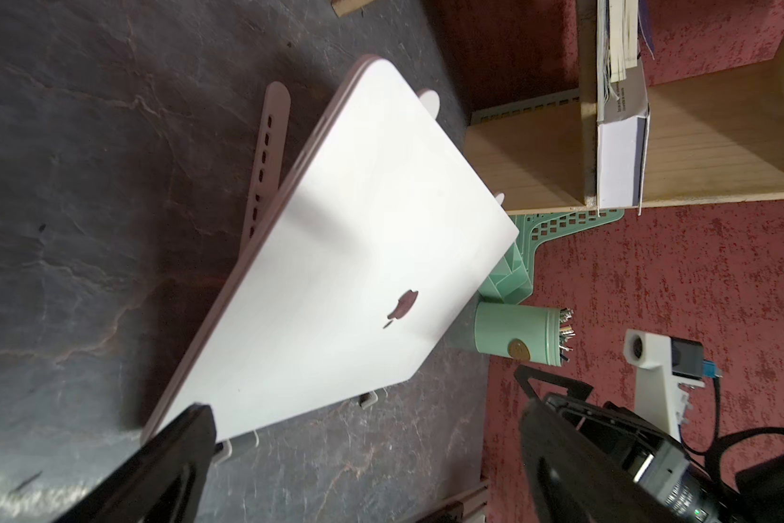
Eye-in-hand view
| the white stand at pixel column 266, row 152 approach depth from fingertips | 18.4 centimetres. |
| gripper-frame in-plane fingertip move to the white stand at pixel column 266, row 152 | 7.6 centimetres left, 3.1 centimetres up. |
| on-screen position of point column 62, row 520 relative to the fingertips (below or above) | Below. |
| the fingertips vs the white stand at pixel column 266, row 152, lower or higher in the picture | Lower. |
